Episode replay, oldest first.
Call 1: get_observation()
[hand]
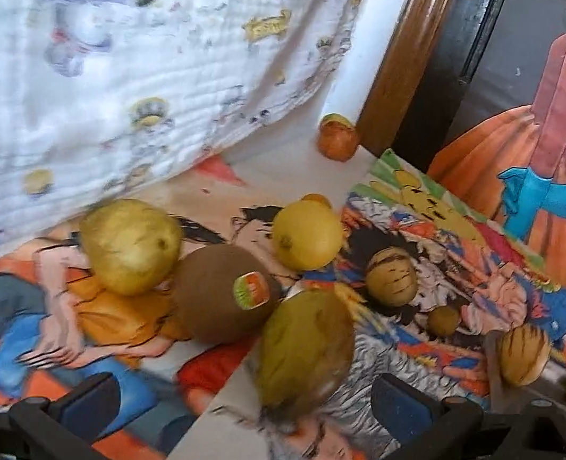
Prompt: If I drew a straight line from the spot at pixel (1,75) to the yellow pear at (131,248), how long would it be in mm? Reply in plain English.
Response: About 108 mm.

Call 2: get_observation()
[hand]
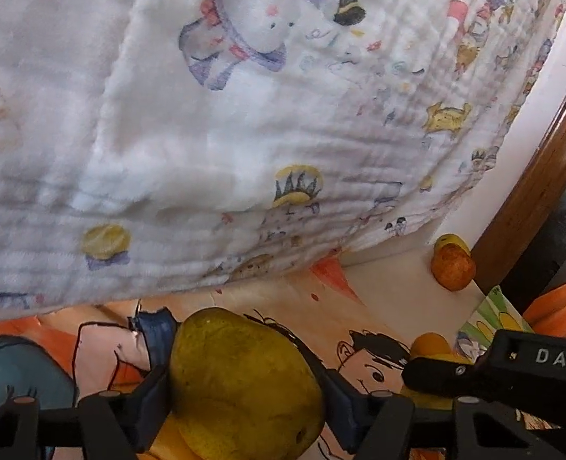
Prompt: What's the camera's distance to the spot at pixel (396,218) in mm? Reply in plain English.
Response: 327 mm from the camera.

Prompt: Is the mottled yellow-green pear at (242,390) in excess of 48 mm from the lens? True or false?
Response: True.

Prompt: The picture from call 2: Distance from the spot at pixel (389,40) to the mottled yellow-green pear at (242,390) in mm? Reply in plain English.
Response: Straight line: 138 mm.

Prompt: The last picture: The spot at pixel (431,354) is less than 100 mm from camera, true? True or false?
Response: False.

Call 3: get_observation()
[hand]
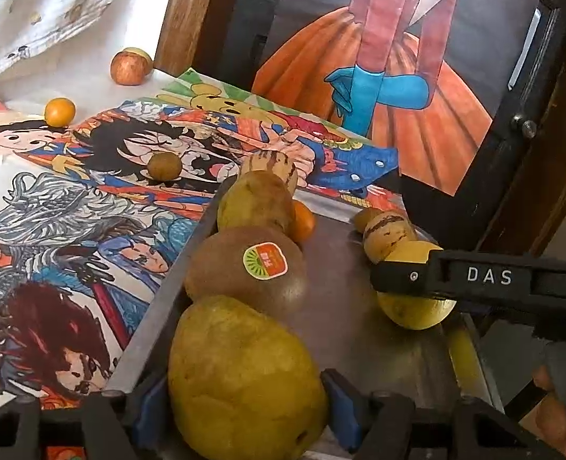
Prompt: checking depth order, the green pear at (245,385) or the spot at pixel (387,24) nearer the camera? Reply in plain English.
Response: the green pear at (245,385)

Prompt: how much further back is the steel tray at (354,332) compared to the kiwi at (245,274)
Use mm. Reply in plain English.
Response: It's 53 mm deeper.

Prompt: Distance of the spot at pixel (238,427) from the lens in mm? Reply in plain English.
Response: I'd estimate 106 mm.

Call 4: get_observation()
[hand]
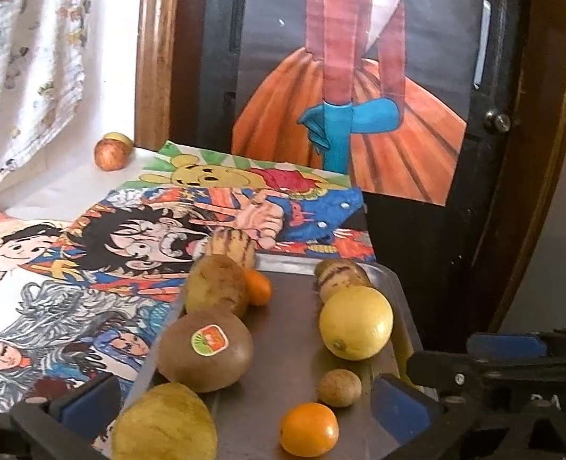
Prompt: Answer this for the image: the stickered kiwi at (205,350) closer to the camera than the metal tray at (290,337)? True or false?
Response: True.

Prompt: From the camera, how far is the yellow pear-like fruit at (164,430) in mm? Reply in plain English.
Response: Somewhere near 154 mm.

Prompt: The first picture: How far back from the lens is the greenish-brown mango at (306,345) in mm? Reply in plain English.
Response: Around 177 mm.

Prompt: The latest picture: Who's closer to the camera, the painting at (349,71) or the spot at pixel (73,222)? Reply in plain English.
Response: The spot at pixel (73,222) is closest.

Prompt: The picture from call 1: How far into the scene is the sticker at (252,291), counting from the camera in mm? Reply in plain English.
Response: I'd estimate 197 mm.

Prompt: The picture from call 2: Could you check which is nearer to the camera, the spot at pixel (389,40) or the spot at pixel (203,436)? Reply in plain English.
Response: The spot at pixel (203,436) is nearer.

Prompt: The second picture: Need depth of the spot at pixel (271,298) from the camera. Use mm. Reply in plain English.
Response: 250 mm or so.

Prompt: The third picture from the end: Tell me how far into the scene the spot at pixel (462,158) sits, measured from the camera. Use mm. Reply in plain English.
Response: 349 mm, roughly.

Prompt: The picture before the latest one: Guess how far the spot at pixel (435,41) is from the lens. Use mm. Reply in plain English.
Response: About 810 mm.

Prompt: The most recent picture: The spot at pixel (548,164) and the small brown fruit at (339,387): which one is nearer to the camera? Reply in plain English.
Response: That would be the small brown fruit at (339,387).

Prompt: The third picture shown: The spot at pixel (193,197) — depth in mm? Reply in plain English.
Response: Somewhere near 313 mm.

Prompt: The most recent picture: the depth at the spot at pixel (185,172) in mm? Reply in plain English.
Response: Looks like 674 mm.

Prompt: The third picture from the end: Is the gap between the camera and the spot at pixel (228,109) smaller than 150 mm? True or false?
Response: True.

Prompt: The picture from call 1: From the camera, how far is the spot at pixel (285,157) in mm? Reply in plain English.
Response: The camera is 521 mm from the spot at pixel (285,157).

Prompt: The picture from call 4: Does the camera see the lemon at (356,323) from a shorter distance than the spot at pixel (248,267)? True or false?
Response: True.

